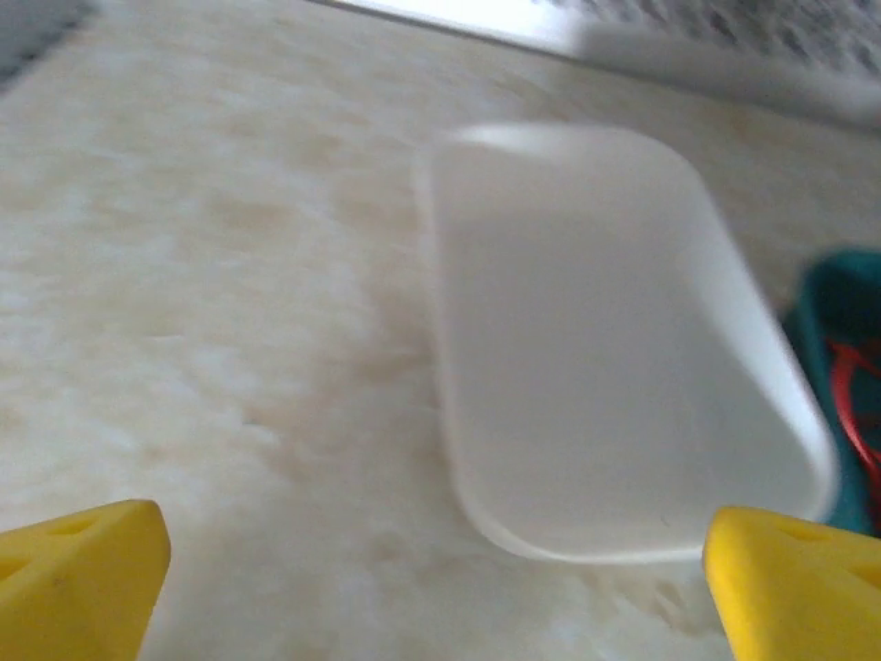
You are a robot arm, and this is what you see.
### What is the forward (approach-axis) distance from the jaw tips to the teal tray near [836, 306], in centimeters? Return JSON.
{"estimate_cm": 22.3}

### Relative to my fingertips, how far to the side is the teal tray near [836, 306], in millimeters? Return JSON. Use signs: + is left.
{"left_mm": -236}

